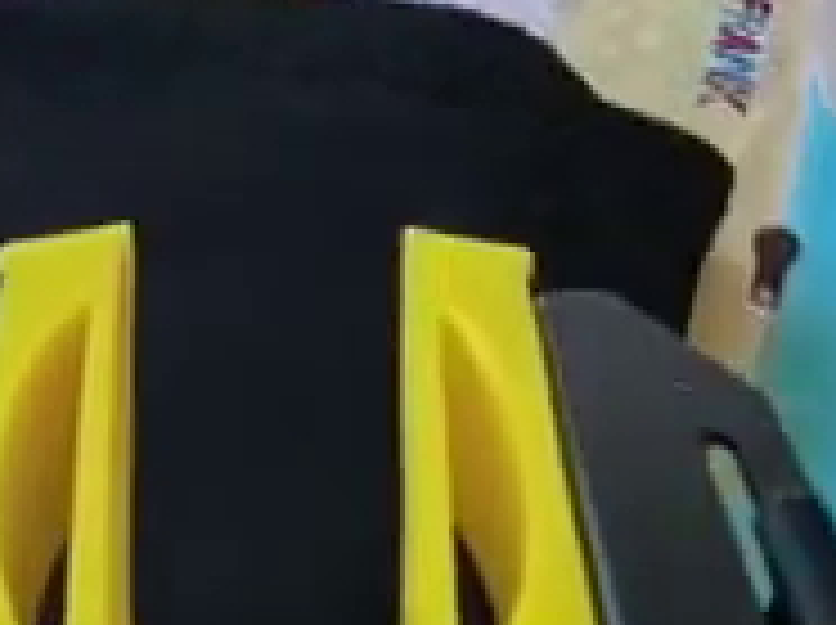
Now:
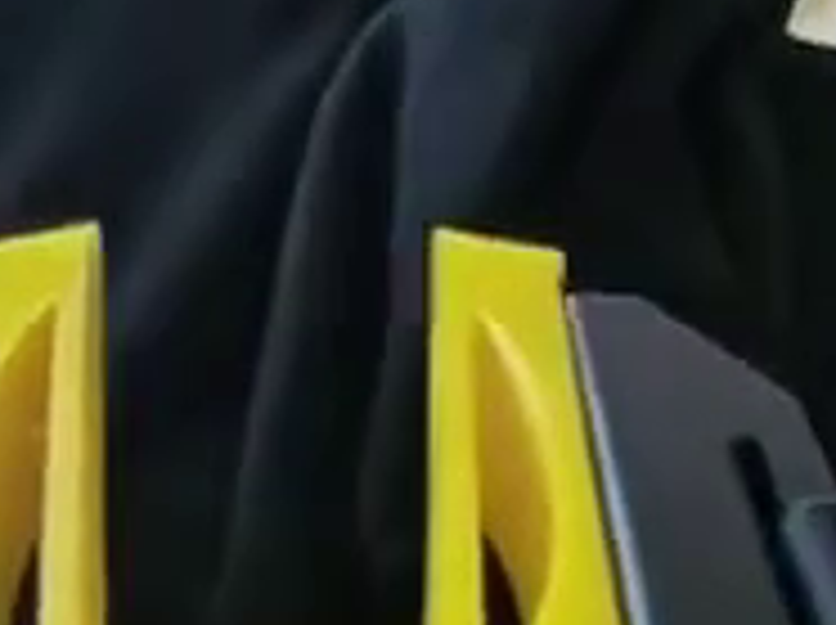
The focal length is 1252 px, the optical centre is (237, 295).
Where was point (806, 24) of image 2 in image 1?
out of view
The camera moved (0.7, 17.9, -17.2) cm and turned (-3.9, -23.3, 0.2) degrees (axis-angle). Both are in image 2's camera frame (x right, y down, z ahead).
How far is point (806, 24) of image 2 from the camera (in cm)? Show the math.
Same point in image 1: out of view, so can't triangulate
Depth by eye ~ 44.0 cm
